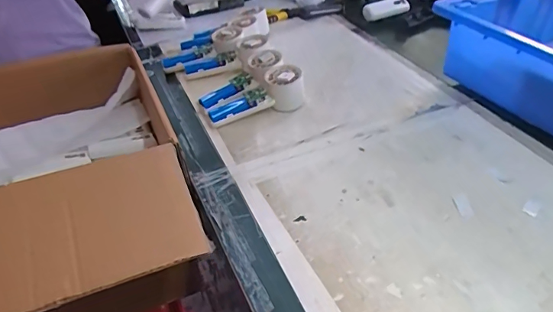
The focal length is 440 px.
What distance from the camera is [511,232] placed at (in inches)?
18.62

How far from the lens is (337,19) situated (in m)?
0.94

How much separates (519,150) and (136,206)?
493 mm

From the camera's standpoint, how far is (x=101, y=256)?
21.31 inches

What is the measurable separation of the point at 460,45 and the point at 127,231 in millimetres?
535

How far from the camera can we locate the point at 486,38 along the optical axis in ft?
2.01

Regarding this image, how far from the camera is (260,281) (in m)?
0.44

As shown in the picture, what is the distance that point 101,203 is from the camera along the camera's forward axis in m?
0.51

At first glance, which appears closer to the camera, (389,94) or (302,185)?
(302,185)

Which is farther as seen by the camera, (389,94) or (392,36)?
(392,36)

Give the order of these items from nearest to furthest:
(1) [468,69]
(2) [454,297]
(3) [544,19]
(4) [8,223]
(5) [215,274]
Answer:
(2) [454,297] < (4) [8,223] < (1) [468,69] < (3) [544,19] < (5) [215,274]

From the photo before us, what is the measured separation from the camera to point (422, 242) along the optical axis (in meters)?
0.47

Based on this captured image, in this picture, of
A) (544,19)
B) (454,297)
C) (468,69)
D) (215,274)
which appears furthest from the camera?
(215,274)

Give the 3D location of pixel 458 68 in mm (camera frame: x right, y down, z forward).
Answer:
(279, -134, 672)

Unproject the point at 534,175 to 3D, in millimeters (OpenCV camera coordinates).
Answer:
(314, 24, 535)

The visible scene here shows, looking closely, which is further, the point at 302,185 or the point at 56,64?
the point at 56,64

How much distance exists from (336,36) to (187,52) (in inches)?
11.58

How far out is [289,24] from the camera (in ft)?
3.06

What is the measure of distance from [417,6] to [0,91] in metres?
0.82

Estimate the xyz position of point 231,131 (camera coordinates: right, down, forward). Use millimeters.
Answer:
(-67, -35, 646)

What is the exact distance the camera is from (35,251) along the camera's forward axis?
1.654ft

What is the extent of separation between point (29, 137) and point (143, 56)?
0.30 metres

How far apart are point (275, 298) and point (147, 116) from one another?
41.9 centimetres
